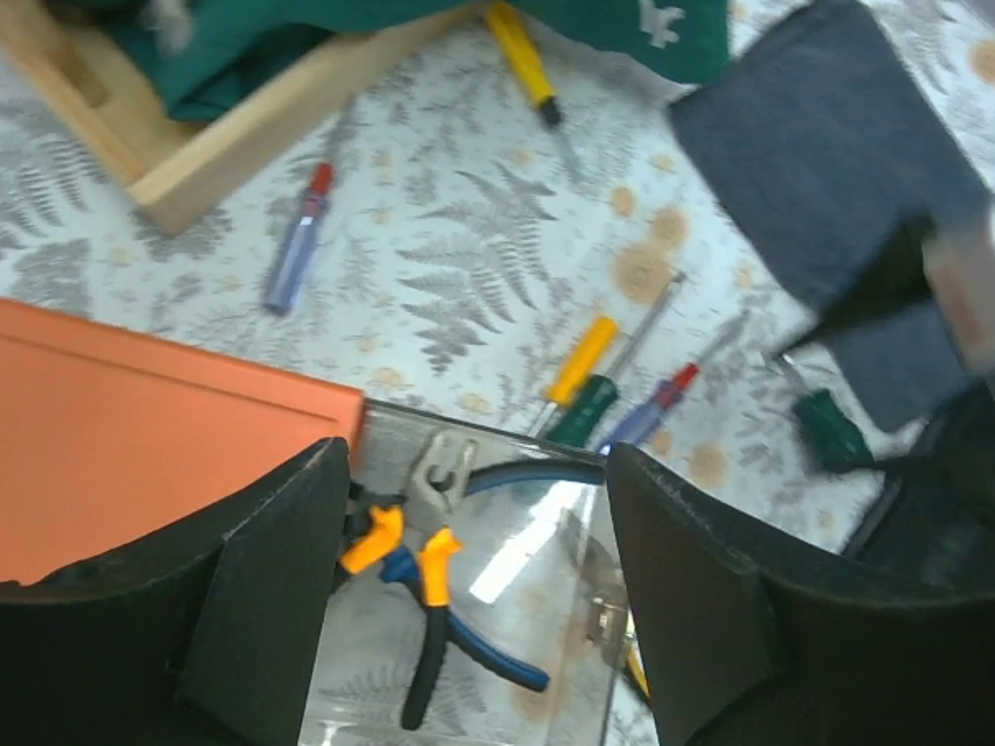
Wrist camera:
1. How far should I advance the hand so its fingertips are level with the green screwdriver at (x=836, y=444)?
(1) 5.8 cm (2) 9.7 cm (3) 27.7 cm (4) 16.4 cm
4
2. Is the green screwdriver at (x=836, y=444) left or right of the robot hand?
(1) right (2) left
1
